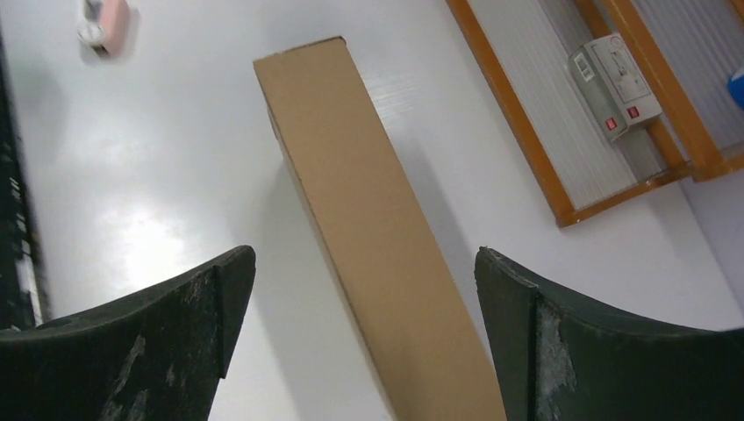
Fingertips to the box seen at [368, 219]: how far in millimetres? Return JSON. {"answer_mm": 74}
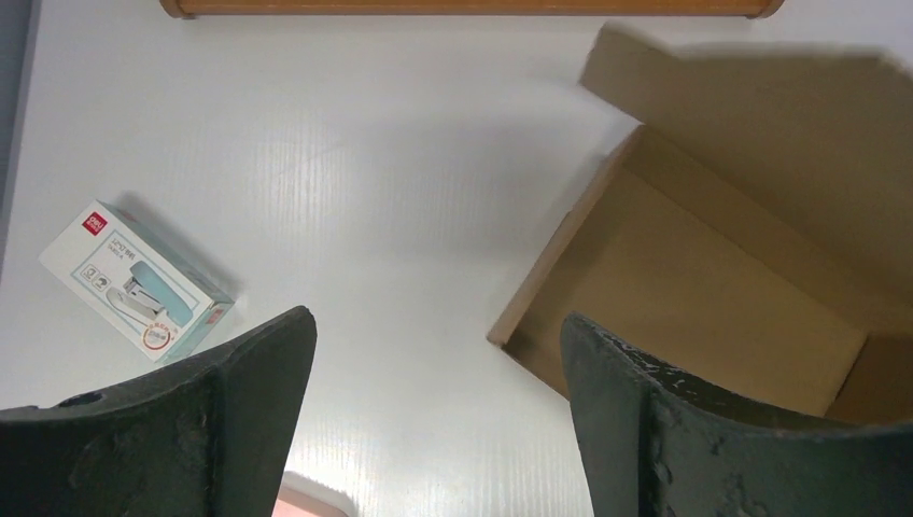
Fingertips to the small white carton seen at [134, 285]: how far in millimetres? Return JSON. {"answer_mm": 267}
